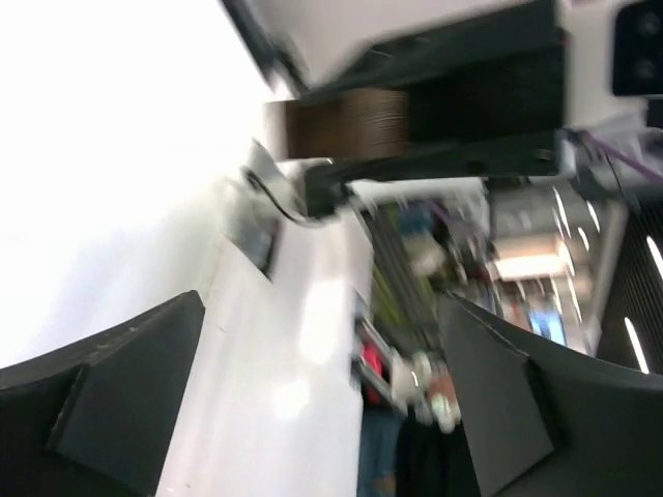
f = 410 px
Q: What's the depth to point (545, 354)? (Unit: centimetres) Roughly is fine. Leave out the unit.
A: 8
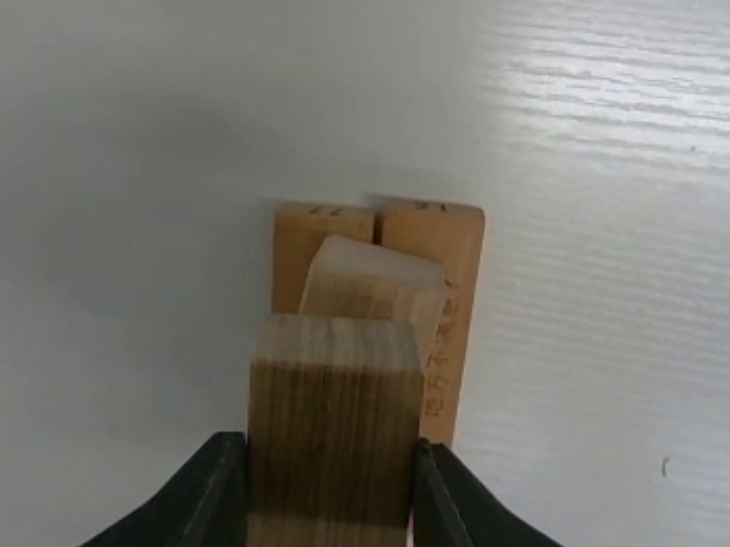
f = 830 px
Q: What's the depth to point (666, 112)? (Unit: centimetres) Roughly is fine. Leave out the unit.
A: 20
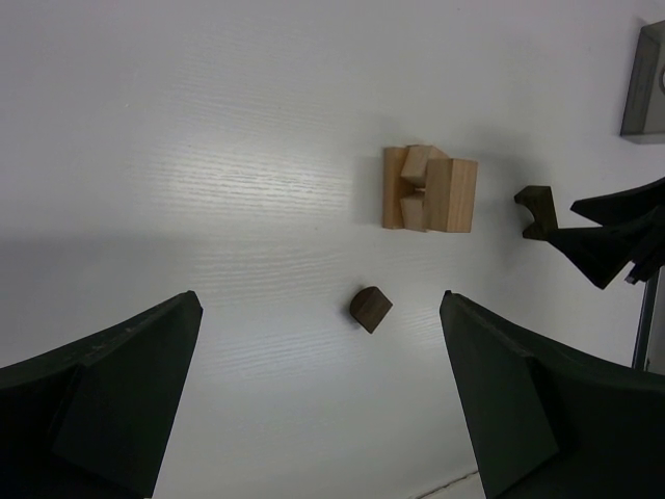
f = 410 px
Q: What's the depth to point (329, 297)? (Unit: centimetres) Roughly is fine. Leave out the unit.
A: 37
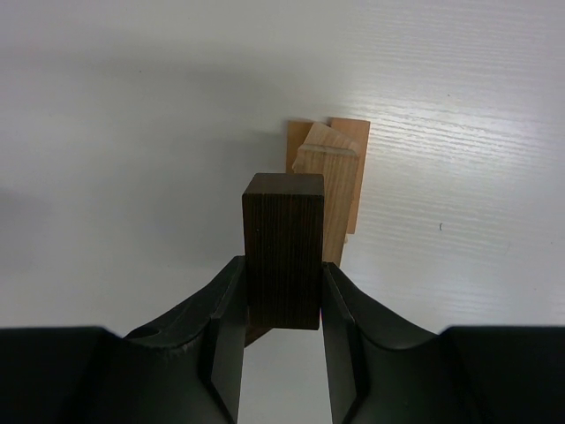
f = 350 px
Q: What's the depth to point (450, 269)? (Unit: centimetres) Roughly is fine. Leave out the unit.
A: 25
